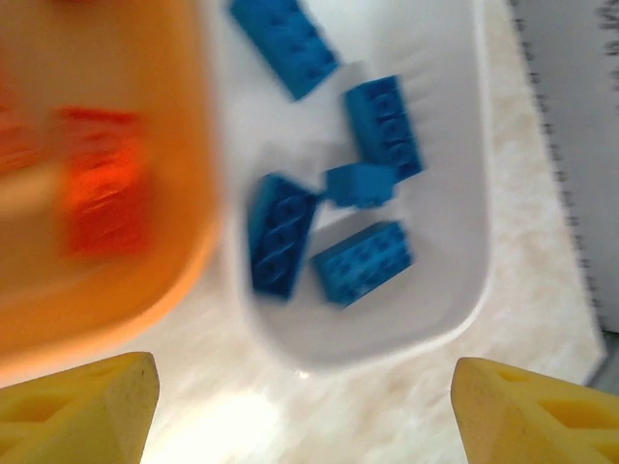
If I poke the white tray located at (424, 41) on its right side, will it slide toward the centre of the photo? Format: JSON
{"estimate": "yes"}
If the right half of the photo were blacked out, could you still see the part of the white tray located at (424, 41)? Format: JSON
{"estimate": "no"}
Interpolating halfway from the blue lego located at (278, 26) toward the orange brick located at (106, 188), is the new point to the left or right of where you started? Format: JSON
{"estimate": "left"}
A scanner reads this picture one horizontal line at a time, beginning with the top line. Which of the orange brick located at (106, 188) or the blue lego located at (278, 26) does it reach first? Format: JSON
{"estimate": "the blue lego"}
